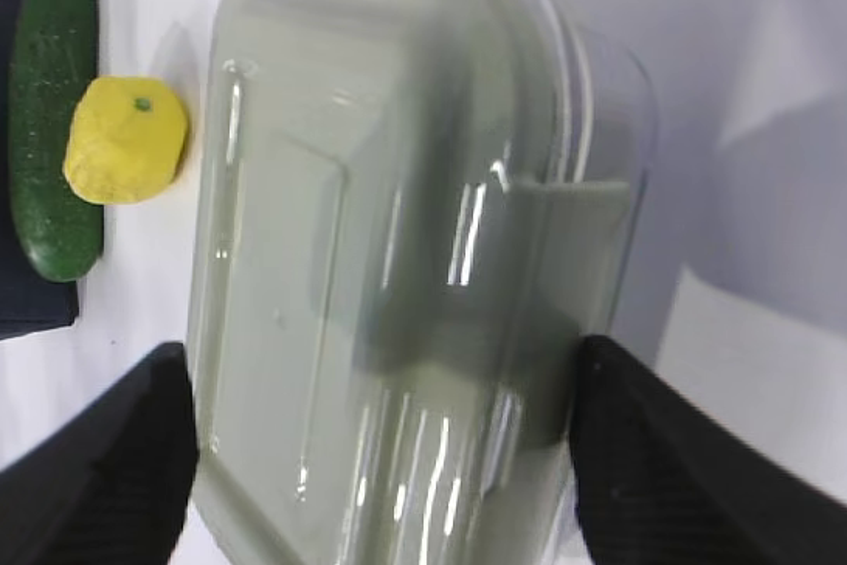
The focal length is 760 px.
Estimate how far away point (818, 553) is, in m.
0.066
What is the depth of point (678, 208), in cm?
14.5
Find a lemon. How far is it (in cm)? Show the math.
Pixel: (131, 121)
Edges: (115, 202), (138, 78)
Size in pixels = sqrt((138 - 115)^2 + (202 - 78)^2) = 126 px
Physical size ≈ 5.4 cm
Depth = focal length * physical size / size in pixels = 760 * 5.4 / 126 = 32.6 cm
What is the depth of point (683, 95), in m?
0.143
